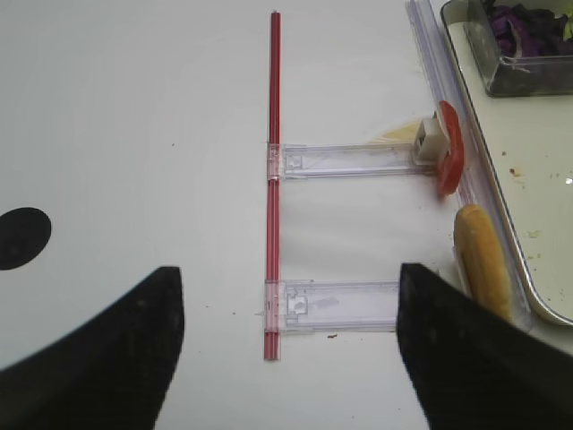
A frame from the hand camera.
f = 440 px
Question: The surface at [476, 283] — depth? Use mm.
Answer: 262 millimetres

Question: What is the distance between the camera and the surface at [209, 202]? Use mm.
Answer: 391 millimetres

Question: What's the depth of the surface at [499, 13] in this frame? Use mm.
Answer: 465 millimetres

